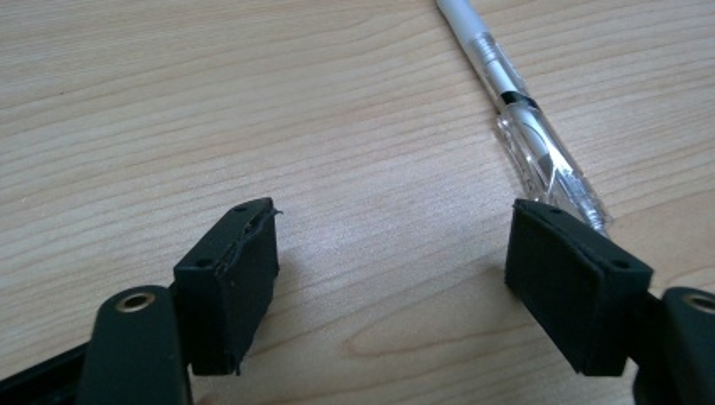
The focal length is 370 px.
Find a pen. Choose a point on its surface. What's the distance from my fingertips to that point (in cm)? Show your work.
Where the fingertips would meet: at (388, 227), depth ≈ 11.4 cm
Pen: at (557, 186), depth ≈ 11.6 cm
Forward = object depth − fingertip depth = 11.6 − 11.4 = 0.2 cm
Right of the fingertips ≈ 5.4 cm
Down from the fingertips ≈ -1.3 cm
Distance = √(forward² + right² + down²) = √(0.2² + 5.4² + (-1.3)²) = 5.6 cm
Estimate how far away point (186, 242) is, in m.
0.113
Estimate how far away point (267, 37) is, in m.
0.159
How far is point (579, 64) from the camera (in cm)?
15.2
